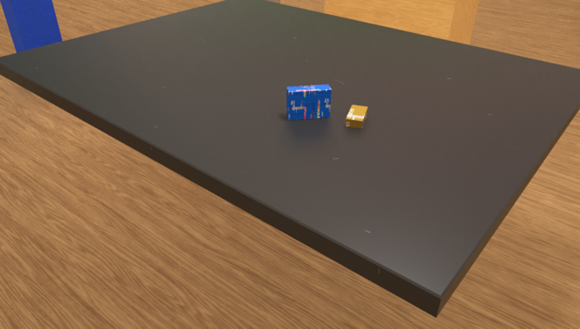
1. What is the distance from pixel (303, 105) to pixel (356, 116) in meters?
0.083
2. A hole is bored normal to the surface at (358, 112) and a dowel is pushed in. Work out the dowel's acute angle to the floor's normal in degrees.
0
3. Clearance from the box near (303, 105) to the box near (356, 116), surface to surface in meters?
0.029
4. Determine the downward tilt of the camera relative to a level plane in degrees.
33
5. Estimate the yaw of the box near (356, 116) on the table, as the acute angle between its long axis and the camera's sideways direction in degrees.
73
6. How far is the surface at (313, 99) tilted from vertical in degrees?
0
